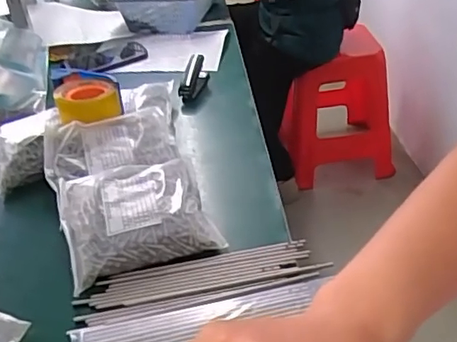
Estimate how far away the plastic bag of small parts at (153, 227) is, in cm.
73.3
